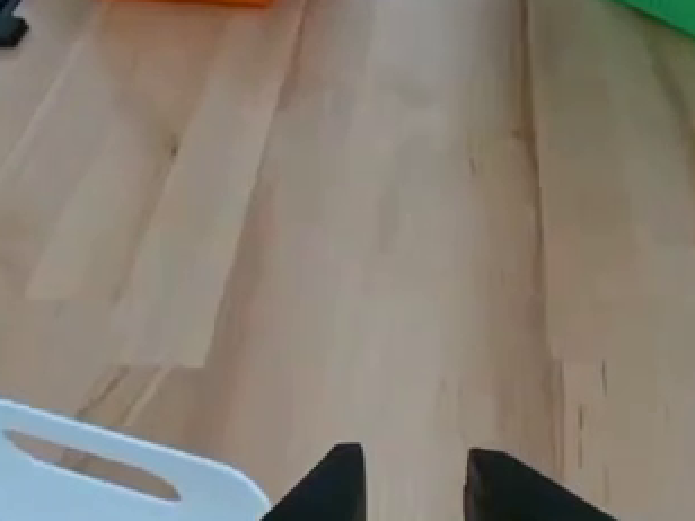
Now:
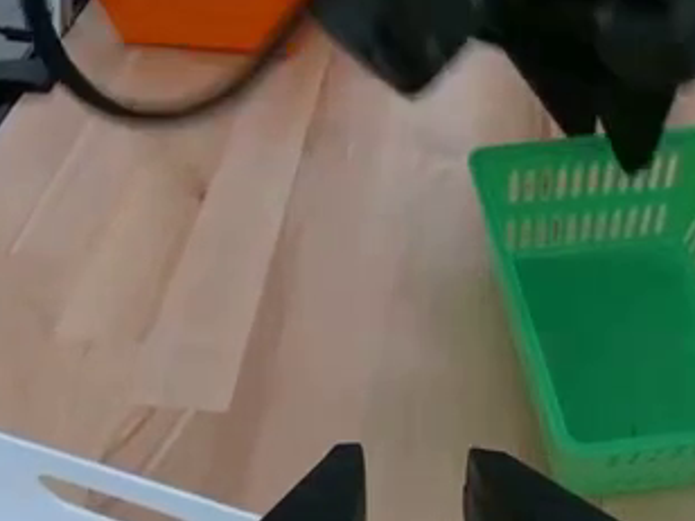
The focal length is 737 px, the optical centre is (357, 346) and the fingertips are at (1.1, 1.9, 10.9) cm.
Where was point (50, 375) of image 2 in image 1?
[23, 334]
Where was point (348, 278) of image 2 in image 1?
[325, 232]
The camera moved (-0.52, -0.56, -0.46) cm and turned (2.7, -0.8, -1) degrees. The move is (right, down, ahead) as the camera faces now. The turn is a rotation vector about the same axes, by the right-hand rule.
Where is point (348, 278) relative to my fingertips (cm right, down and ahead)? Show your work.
Match in image 1: (325, 232)
Lens distortion: small
Without the rotation = (325, 232) rotated by (-2.7, 0.8, 1) degrees = (337, 267)
Disparity in x = 337 - 348 = -11 px
Pixels from centre = 337 - 357 = -20 px
Depth = (focal length * move right - pixels from centre * move ahead) / disparity = (737 * (-0.52) - (-20) * (-0.46)) / (-11) = (-383.24 - 9.2) / (-11) = -392.44 / (-11) = 35.7 cm
Right of the camera = (x - centre x) * depth / focal length = (348 - 357) * 35.7 / 737 = -0.4 cm
Down from the camera = (y - centre y) * depth / focal length = (278 - 346) * 35.7 / 737 = -3.3 cm
Offset = (right, down, depth) - fingertips = (-0.4, -3.3, 35.7) - (1.1, 1.9, 10.9) = (-1.5, -5.2, 24.8) cm
Would closing now pinch that exact spot? no
